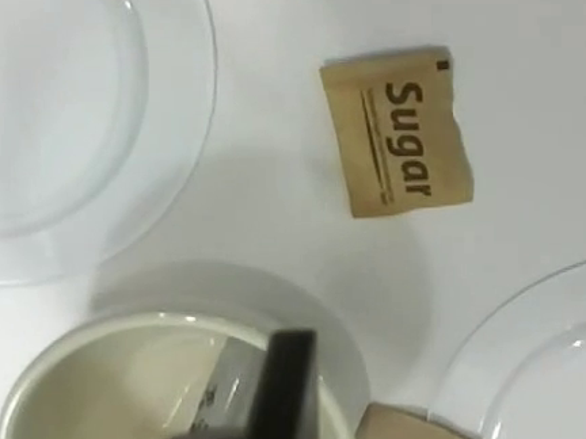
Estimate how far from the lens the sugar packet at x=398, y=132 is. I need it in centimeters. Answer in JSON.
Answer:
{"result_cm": 37.7}
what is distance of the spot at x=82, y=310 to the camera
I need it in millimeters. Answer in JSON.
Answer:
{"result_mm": 412}
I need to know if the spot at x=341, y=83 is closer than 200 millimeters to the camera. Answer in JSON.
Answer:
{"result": false}
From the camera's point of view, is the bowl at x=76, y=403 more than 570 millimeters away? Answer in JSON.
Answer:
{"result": false}
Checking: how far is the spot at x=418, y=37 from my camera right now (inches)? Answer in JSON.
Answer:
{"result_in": 14.4}
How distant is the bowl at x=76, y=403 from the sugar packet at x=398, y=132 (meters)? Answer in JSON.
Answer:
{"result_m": 0.157}
